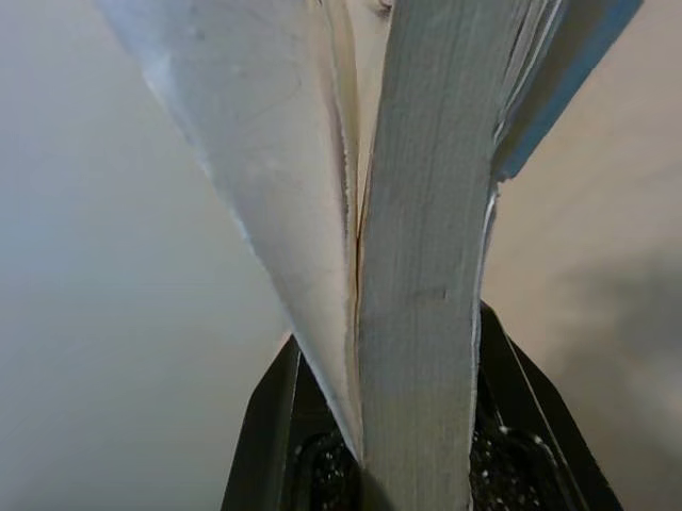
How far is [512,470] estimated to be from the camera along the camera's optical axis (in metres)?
0.062

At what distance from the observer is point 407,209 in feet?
0.198

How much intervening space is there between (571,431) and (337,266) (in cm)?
4.1

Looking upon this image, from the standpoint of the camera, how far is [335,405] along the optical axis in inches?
2.43

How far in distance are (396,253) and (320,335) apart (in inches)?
0.62

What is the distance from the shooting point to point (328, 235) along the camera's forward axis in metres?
0.061

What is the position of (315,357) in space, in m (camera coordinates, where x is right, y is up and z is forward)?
(-0.004, -0.014, 0.061)

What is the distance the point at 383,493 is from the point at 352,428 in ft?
0.037

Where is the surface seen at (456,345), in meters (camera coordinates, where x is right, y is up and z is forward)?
(0.016, -0.013, 0.062)

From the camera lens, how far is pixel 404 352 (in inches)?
2.42

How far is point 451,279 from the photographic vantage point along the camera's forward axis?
0.202 ft

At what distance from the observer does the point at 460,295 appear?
0.062 meters

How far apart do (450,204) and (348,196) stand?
0.047 feet

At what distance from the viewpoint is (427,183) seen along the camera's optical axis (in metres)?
0.060

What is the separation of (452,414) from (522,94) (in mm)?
47

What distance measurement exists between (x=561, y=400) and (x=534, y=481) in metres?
0.013

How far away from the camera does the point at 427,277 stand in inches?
2.41

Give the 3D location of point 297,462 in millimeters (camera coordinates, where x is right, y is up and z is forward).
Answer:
(-6, -29, 60)
